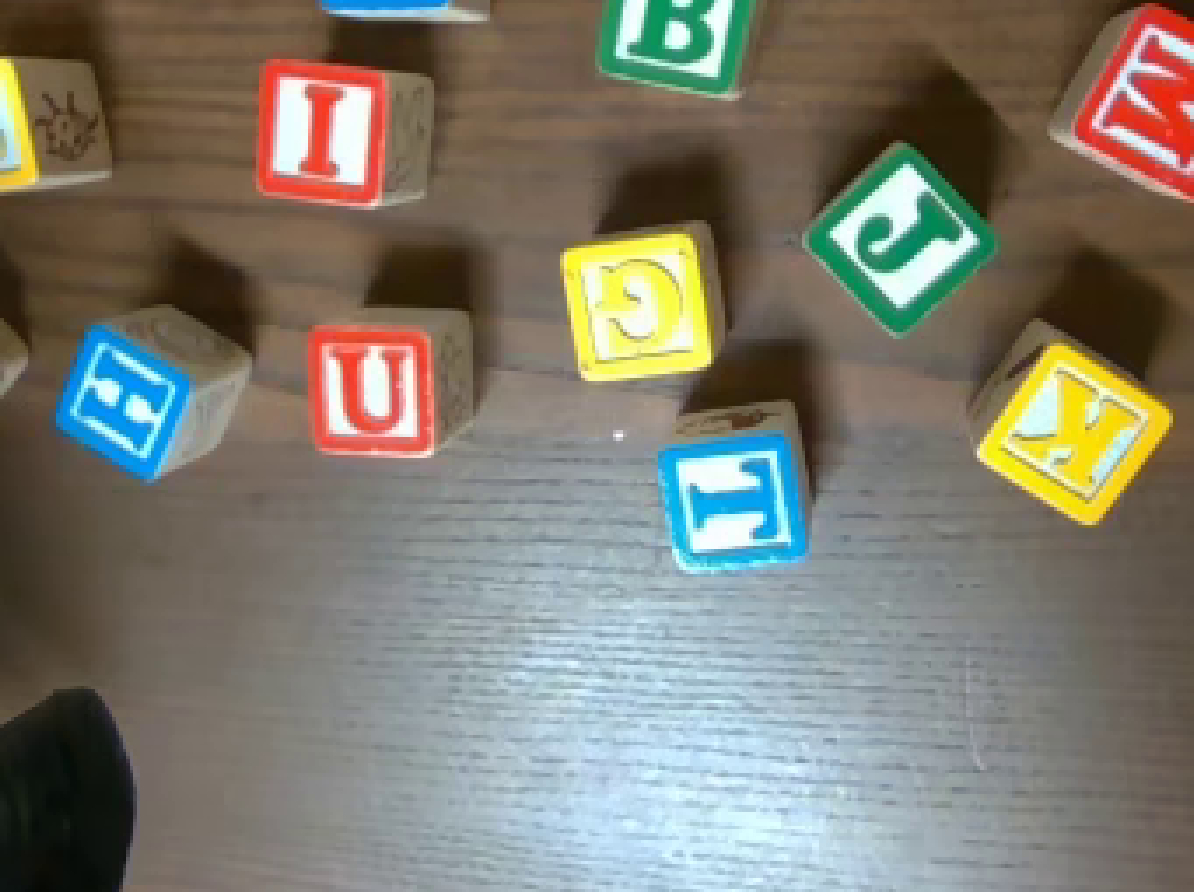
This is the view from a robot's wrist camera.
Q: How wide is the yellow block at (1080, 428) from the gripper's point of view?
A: The real width of the yellow block at (1080, 428) is roughly 30 millimeters.
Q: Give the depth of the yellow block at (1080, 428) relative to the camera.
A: Seen from the camera, the yellow block at (1080, 428) lies at a depth of 238 millimeters.
